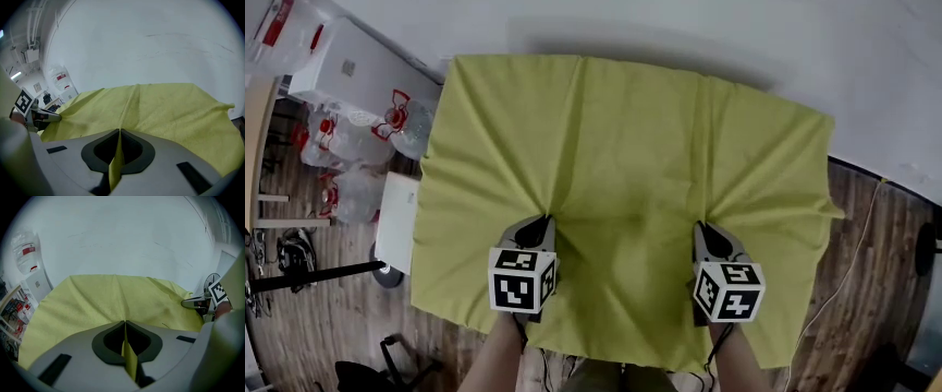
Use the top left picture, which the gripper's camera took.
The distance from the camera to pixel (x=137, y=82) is 491 mm.
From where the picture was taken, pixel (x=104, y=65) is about 513 mm away.
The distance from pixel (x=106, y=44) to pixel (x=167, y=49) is 470 mm.
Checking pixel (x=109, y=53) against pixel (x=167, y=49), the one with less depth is pixel (x=167, y=49).
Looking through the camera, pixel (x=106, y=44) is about 401 mm away.
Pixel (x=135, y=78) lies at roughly 475 mm from the camera.
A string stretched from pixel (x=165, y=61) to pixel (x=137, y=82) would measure 273 mm.
